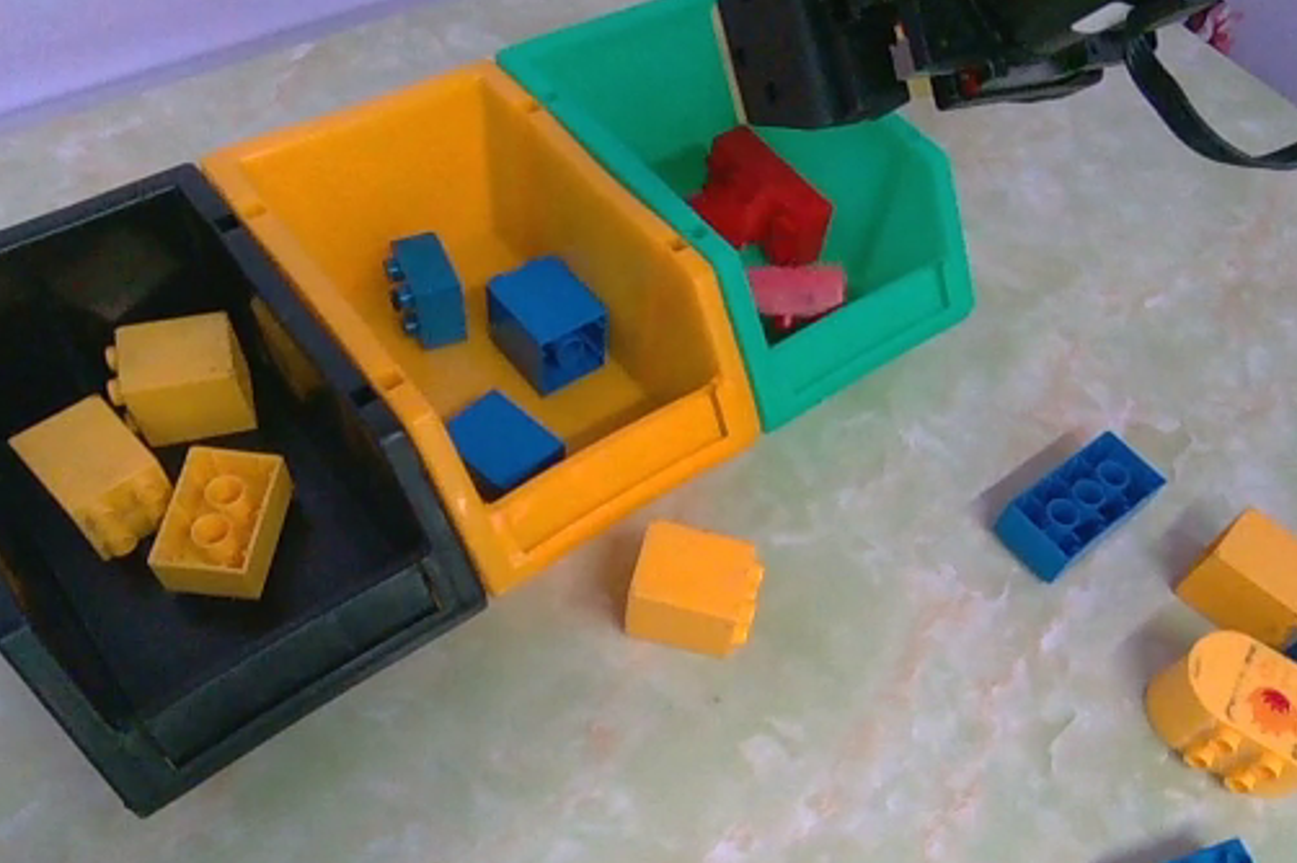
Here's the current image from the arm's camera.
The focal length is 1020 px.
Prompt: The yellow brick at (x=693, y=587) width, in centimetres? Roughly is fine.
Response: 4 cm.

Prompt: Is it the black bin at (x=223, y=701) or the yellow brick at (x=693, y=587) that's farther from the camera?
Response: The yellow brick.

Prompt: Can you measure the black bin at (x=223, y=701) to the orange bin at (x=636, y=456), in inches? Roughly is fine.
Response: 6 in.

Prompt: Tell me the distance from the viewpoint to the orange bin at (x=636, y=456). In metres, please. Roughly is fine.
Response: 0.36 m.

